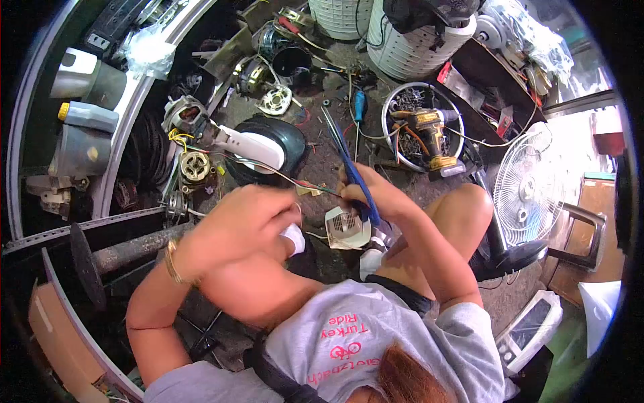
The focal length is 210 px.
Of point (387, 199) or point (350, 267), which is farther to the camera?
point (350, 267)

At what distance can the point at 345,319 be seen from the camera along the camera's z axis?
24.2cm

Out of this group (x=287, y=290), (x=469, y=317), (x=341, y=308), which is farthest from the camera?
(x=287, y=290)

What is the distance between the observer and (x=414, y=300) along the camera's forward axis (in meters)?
0.406

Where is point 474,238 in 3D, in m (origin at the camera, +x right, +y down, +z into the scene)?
(0.353, 0.080, 0.352)

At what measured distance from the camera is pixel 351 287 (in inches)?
14.25

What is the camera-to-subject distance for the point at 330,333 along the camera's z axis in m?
0.224

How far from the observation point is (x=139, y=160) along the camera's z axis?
0.516 meters

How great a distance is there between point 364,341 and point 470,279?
0.224 meters

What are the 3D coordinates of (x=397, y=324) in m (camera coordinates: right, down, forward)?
(0.108, 0.157, 0.219)

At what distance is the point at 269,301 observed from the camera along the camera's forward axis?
1.122 ft

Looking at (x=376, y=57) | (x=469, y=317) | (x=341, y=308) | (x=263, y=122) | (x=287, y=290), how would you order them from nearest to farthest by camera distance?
(x=469, y=317) < (x=341, y=308) < (x=287, y=290) < (x=376, y=57) < (x=263, y=122)

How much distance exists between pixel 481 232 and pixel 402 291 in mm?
232

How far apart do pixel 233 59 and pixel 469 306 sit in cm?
92.0

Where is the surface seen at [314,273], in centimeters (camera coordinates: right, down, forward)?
(0.1, 26.9, 75.3)

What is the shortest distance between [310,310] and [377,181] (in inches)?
8.45

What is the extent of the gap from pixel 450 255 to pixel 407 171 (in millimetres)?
445

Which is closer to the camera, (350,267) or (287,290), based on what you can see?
(287,290)

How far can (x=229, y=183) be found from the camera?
0.758 m

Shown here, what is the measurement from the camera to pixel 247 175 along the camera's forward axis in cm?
69.3

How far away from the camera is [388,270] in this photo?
0.467m

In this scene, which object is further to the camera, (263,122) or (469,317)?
(263,122)

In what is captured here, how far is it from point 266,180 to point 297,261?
328 millimetres
